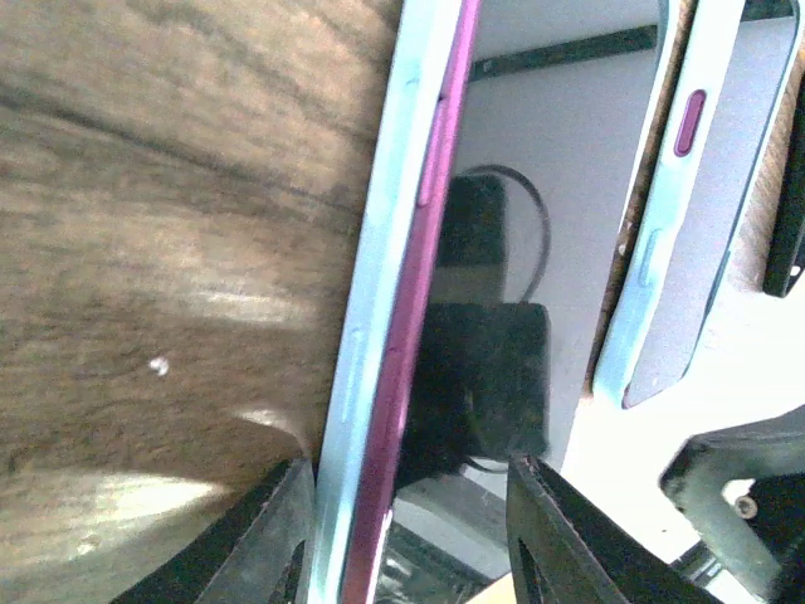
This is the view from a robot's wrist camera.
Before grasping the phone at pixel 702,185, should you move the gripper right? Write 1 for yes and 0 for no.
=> 1
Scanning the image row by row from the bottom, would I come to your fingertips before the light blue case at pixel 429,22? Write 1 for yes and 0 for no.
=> 1
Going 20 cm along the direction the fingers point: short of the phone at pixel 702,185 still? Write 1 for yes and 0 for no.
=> 0
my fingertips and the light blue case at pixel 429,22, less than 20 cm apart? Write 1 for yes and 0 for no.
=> 1
